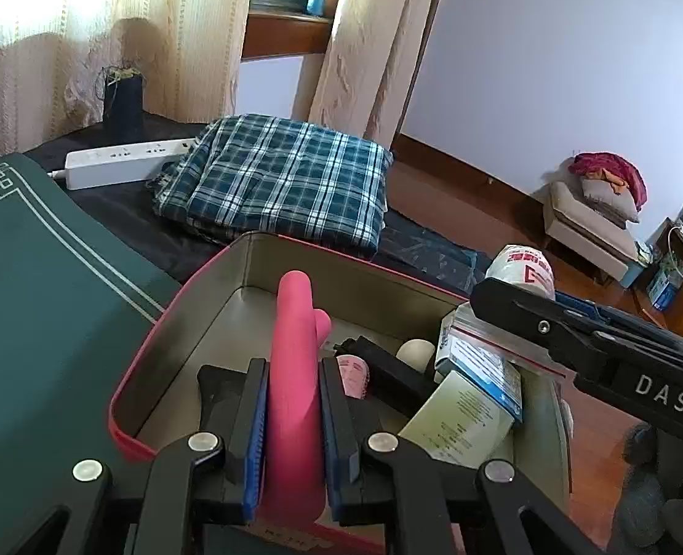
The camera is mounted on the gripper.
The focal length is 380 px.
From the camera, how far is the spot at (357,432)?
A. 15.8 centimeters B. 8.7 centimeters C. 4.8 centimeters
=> B
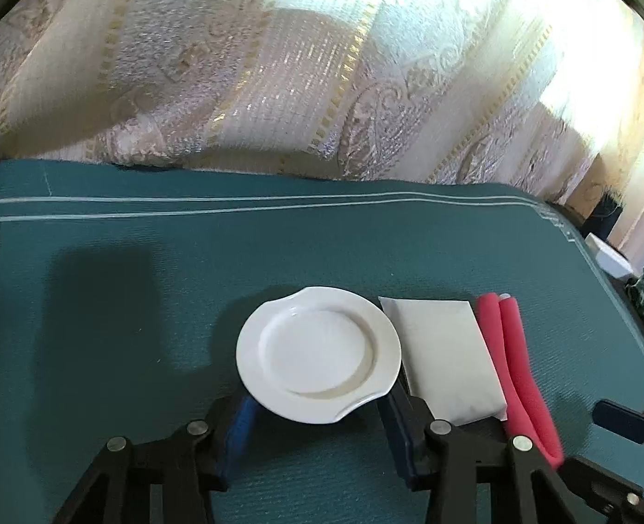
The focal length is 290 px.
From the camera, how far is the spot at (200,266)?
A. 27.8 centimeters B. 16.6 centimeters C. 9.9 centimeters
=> B
